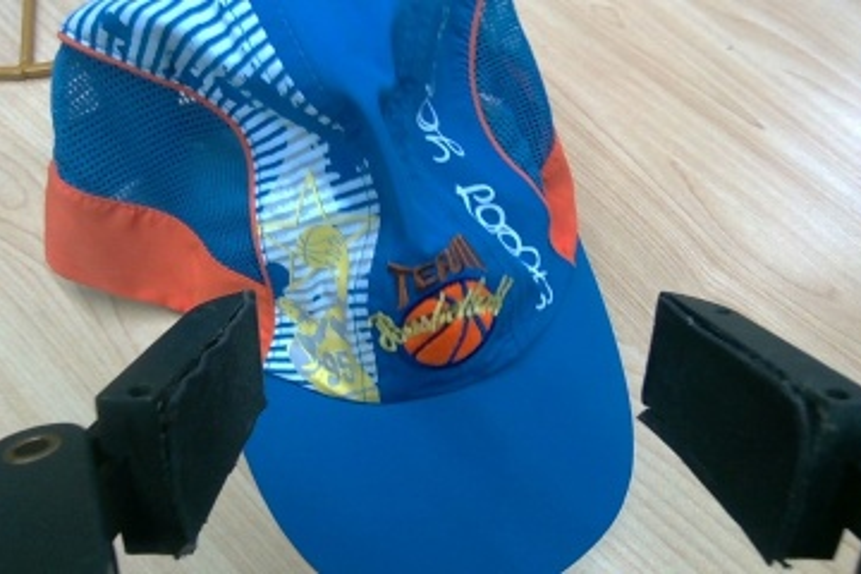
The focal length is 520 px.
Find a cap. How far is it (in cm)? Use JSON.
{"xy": [309, 154], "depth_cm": 14.8}
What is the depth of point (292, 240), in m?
0.152
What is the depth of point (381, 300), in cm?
14.3
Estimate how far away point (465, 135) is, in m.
0.174
